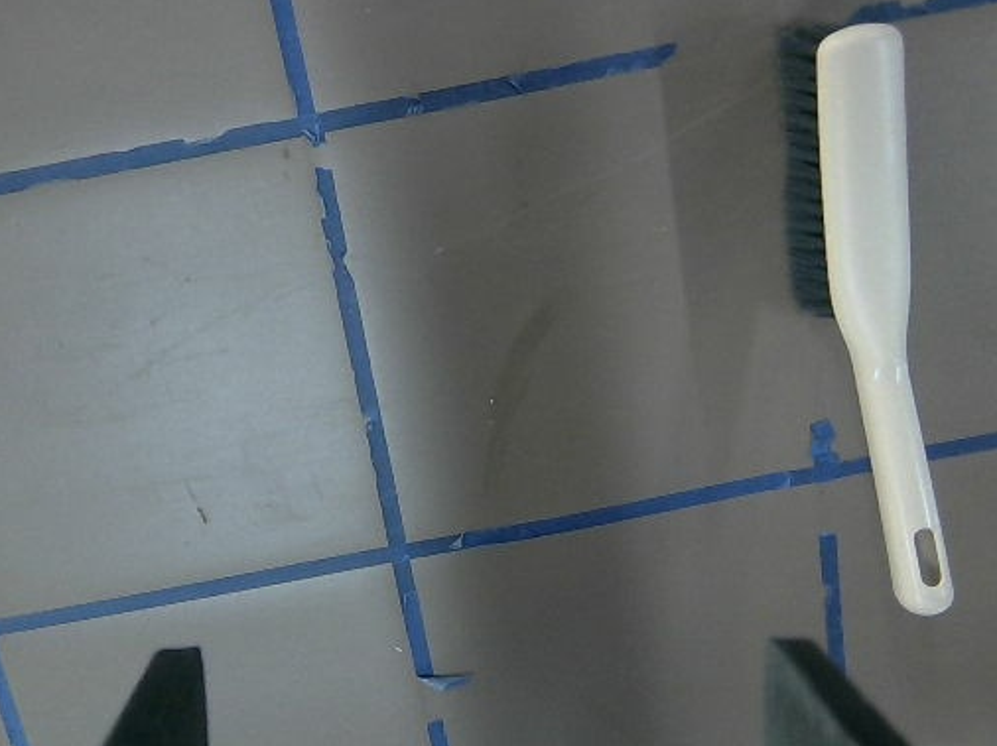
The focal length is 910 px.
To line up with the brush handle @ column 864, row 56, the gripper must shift right.
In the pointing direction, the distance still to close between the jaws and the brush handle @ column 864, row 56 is 0.264 m.
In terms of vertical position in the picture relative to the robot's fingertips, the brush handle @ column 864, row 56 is further up.
